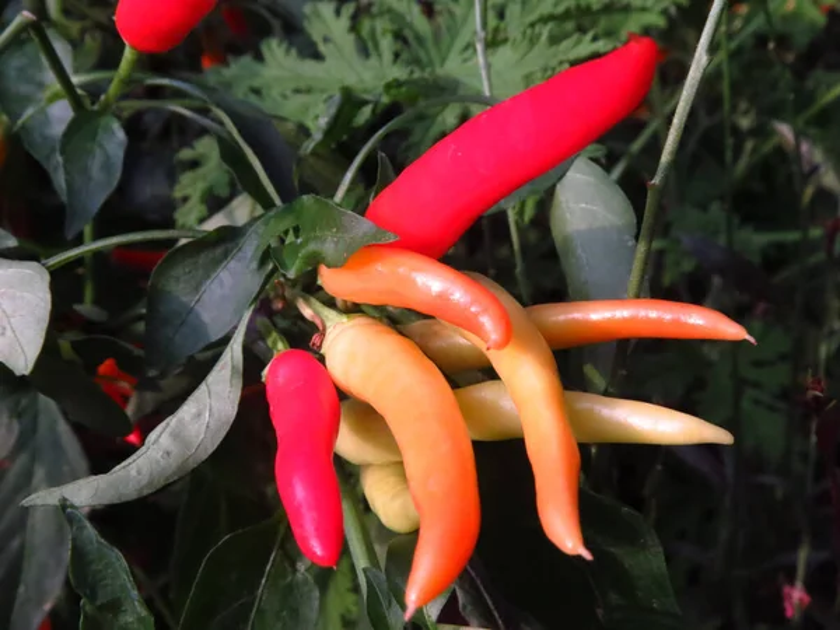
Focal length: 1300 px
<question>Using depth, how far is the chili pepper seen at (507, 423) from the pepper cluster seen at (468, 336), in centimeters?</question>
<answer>approximately 2.2 cm</answer>
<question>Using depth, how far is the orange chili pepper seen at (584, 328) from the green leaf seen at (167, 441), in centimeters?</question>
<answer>approximately 10.3 cm</answer>
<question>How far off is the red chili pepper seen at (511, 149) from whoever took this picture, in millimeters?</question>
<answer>approximately 292 mm</answer>
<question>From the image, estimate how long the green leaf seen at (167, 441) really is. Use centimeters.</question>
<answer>approximately 7.0 cm</answer>
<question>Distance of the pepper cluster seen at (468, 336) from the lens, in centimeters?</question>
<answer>approximately 30.5 cm</answer>
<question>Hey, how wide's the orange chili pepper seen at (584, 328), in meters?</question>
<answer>approximately 0.010 m</answer>
